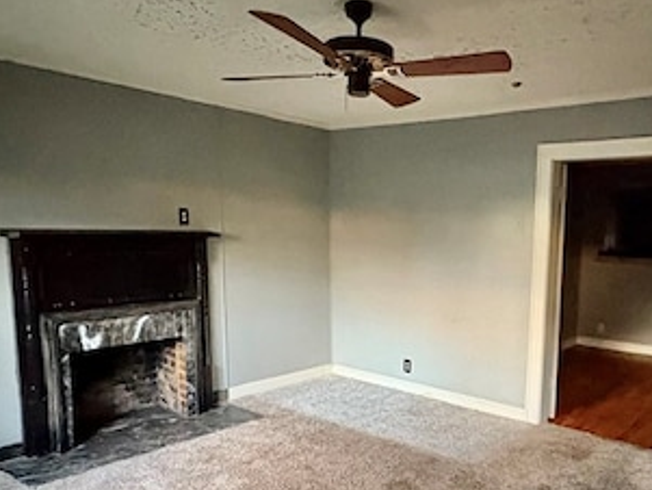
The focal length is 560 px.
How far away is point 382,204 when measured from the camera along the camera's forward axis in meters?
4.94

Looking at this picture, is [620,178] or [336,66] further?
[620,178]

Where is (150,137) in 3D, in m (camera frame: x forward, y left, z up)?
(4.30, 1.12, 0.70)

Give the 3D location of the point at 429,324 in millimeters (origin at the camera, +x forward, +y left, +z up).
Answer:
(4609, -916, -682)

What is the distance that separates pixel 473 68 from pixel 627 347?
5.32 meters

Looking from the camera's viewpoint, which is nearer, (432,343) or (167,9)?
(167,9)

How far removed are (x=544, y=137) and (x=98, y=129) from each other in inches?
116

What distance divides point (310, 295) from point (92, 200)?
1.95m

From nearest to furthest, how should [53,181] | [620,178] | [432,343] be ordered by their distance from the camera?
[53,181] → [432,343] → [620,178]

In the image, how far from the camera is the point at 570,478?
2899mm

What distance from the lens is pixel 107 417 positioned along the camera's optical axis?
4.33 metres

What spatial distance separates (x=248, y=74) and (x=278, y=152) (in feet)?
4.33

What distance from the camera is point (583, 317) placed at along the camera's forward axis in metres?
6.53

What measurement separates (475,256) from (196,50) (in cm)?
235

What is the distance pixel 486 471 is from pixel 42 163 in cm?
323

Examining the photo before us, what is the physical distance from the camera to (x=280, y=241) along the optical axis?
502cm

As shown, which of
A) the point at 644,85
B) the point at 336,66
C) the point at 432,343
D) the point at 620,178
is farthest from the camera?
the point at 620,178

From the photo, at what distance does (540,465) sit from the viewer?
3.10 m

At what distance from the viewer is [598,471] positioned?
9.69 feet

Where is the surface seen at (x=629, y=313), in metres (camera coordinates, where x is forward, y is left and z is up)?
(6.13, -3.67, -0.82)

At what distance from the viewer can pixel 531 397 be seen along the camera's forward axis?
388 centimetres

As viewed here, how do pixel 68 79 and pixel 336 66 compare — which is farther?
pixel 68 79

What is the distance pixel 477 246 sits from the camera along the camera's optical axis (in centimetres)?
426
